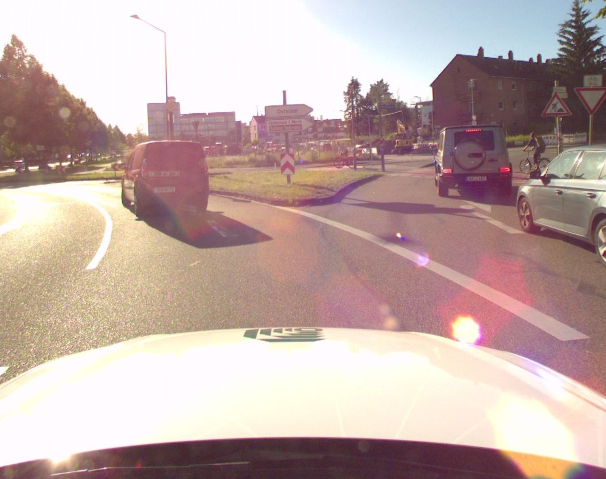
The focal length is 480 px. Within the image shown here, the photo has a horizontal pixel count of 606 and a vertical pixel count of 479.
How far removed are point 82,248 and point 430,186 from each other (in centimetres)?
1149

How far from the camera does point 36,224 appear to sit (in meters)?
10.1

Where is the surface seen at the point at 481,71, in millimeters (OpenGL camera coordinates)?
(24175, 22511, -64188)

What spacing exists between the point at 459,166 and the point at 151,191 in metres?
7.98

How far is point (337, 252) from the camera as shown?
695 centimetres

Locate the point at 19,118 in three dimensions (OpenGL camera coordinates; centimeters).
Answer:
(-2857, 1188, -4582)

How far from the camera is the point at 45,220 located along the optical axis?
403 inches

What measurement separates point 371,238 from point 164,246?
322cm

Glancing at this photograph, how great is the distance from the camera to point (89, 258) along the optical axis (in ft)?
22.4

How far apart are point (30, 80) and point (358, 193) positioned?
4623 centimetres

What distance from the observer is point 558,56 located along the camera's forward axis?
2509 inches

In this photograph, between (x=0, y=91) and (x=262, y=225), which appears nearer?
(x=262, y=225)

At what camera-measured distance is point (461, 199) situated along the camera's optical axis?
41.1 feet

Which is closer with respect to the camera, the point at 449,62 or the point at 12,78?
the point at 12,78

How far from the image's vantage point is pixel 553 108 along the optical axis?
50.0ft

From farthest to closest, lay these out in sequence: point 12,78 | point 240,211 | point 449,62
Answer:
point 449,62 > point 12,78 > point 240,211

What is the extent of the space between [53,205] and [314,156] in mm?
26880

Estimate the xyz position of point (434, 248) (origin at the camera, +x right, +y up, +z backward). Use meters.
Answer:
(1.84, -0.08, -7.10)

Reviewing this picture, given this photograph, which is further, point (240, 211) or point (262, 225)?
point (240, 211)

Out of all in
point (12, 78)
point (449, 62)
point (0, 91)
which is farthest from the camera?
point (449, 62)

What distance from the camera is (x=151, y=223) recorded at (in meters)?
9.81

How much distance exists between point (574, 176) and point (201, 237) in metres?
5.59

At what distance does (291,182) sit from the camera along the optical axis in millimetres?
16399
